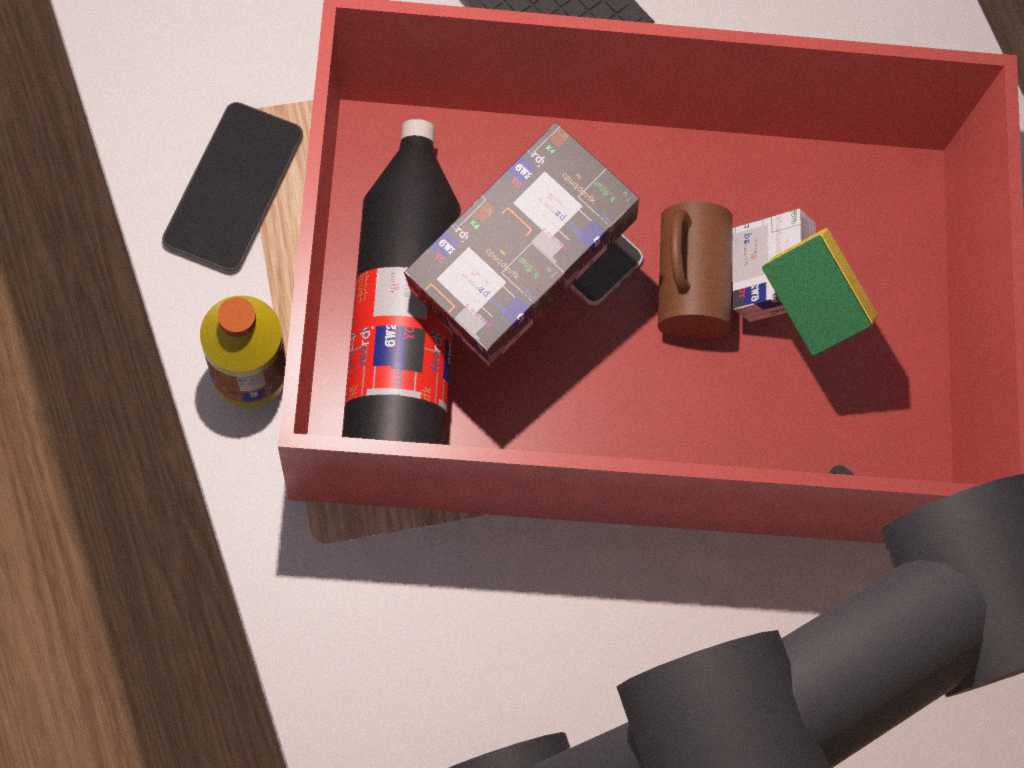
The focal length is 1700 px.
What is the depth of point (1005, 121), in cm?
146.2
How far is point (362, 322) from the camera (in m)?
1.458
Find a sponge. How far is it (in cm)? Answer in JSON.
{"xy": [820, 292], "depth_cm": 143.5}
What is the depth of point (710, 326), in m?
1.518
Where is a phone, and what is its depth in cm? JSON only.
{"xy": [233, 187], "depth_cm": 155.9}
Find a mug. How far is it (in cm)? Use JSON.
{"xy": [695, 271], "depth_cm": 150.5}
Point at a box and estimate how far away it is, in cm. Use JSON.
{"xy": [522, 243], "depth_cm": 139.5}
